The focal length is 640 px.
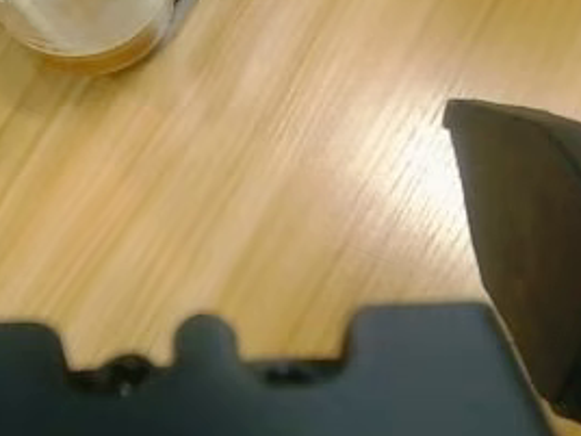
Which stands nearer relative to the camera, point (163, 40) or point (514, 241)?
point (514, 241)

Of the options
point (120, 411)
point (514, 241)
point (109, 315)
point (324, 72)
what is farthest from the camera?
point (324, 72)

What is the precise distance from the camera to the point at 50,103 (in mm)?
253

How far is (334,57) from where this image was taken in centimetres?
26.6

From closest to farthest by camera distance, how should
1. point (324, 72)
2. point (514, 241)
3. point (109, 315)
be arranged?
point (514, 241) < point (109, 315) < point (324, 72)

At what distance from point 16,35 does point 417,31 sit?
15.9 centimetres

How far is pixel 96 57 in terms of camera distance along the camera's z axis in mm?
226

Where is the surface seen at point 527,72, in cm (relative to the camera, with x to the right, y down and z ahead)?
(9.4, -5.9, 27.1)

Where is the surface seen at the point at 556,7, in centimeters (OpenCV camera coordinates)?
(10.8, -8.6, 27.7)

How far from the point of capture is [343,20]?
0.268m

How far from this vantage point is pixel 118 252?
24.6cm

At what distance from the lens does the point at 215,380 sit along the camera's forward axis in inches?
2.10

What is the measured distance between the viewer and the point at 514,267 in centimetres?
10.5

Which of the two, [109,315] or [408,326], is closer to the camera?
[408,326]

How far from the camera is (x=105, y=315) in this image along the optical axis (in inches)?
9.54

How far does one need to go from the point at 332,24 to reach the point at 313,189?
0.231 feet

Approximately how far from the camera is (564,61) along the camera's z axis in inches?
10.76

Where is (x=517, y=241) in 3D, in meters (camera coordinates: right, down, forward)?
(0.034, 0.003, 0.104)

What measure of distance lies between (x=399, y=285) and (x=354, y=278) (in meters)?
0.017

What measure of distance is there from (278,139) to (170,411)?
8.39 inches

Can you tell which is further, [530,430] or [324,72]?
[324,72]

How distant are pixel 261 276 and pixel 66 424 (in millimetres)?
201

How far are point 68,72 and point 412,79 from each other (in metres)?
0.139
